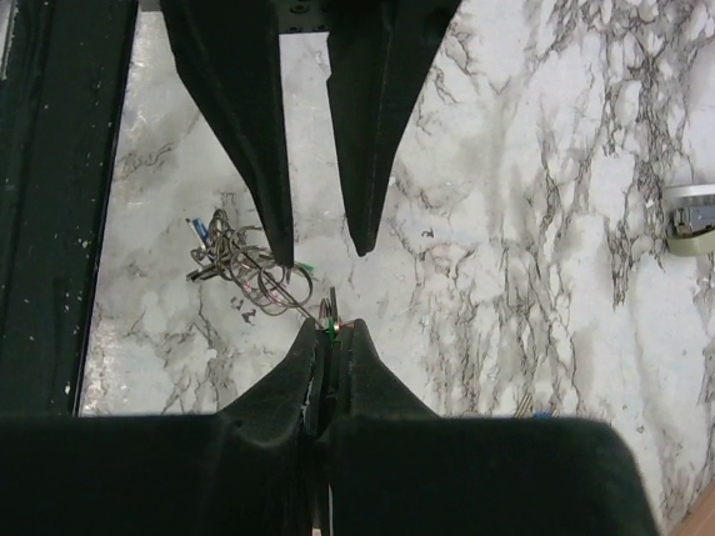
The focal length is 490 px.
How far does the camera sit from the surface at (265, 209)?
A. 9 centimetres B. 15 centimetres
=> B
Calculate the distance from the surface at (181, 379) to the surface at (344, 129).
A. 13 centimetres B. 22 centimetres
=> B
Estimate depth: the surface at (16, 399).
A. 6 centimetres B. 13 centimetres C. 63 centimetres D. 29 centimetres
=> D
Which is at less depth: the surface at (181, 379) or the surface at (344, 129)?
A. the surface at (181, 379) B. the surface at (344, 129)
=> B
Camera-to-surface at (79, 40) range?
A. 29 centimetres B. 20 centimetres C. 44 centimetres
=> A
From this vantage point, how far off is the surface at (119, 372)?
A. 30 centimetres B. 20 centimetres
=> A
